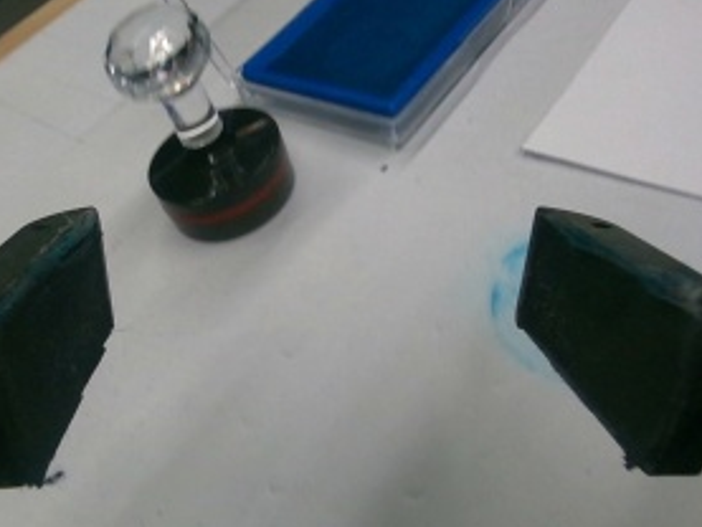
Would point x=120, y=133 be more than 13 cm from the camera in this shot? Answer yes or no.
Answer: yes
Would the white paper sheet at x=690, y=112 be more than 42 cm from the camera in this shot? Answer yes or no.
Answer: no
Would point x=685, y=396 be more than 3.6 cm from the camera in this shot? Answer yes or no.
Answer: yes
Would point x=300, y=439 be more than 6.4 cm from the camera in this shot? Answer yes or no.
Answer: yes
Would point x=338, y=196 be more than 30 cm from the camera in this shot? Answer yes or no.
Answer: no
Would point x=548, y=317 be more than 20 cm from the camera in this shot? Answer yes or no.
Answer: no
